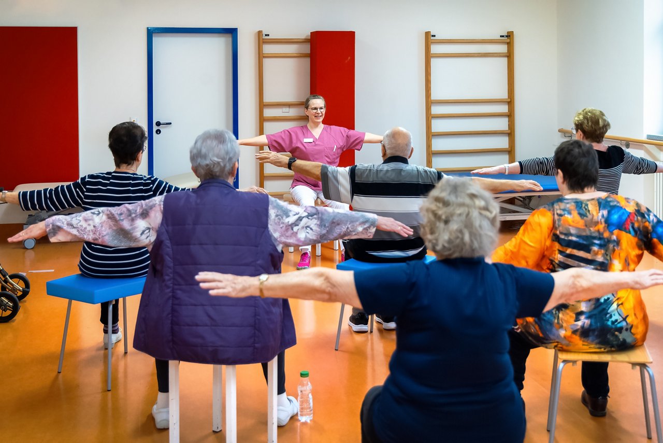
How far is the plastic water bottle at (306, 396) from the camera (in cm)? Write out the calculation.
Edge pixels: (303, 370), (305, 422)
Actual span ≈ 21.9 cm
Apparent span = √((305 − 303)² + (422 − 370)²) = 52 px
Focal length ≈ 700 px
Depth = focal length × actual span / apparent span = 700 × 21.9 / 52 = 294.8 cm
